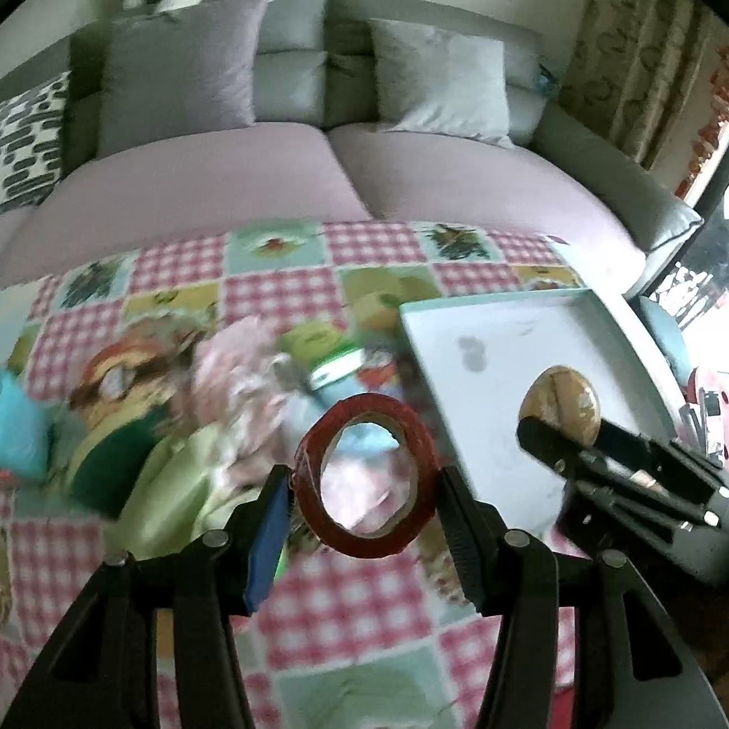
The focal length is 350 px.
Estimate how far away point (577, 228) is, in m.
0.57
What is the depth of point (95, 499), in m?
0.14
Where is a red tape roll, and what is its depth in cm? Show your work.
Pixel: (377, 408)
Edge pixels: (314, 531), (421, 423)
Span in the image = √((421 − 314)² + (531 − 423)²) = 152 px
True span ≈ 5.3 cm
Depth = focal length × true span ÷ span in the image = 350 × 5.3 ÷ 152 = 12.2 cm
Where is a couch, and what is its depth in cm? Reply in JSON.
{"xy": [314, 158], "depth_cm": 55.0}
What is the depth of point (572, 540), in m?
0.09
